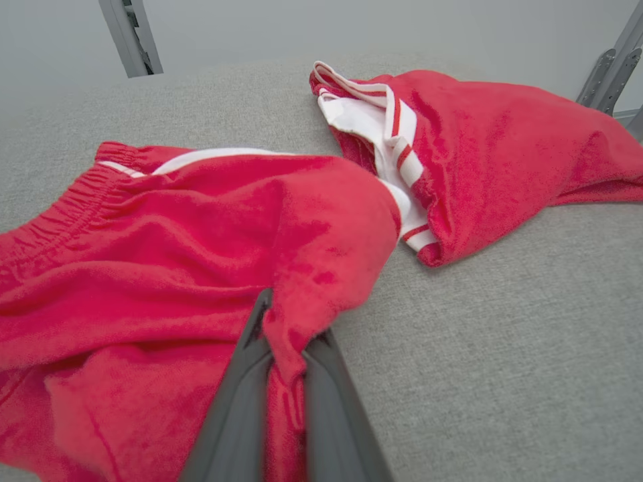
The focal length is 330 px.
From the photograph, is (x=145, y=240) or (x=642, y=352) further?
(x=642, y=352)

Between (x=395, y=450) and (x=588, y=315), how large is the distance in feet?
0.346

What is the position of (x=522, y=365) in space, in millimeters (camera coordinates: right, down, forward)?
(81, 51, 139)

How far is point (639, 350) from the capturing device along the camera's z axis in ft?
0.471

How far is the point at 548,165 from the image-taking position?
0.170m

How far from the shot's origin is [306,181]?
0.334ft

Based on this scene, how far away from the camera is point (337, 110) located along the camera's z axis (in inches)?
8.19

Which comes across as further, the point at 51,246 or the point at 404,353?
the point at 404,353

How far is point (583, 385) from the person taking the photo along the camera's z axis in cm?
13.3

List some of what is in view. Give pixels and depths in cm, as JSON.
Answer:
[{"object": "elastic waistband", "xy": [75, 194], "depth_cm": 11.6}]

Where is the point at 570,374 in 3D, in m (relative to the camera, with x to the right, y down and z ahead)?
(0.098, 0.053, 0.136)

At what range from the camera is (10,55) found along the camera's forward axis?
505mm

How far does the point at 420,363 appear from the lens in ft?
0.462

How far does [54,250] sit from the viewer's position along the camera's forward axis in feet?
0.334

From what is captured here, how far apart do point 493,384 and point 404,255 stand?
0.071m

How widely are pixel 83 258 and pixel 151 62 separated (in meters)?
0.634

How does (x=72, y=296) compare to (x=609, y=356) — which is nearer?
(x=72, y=296)
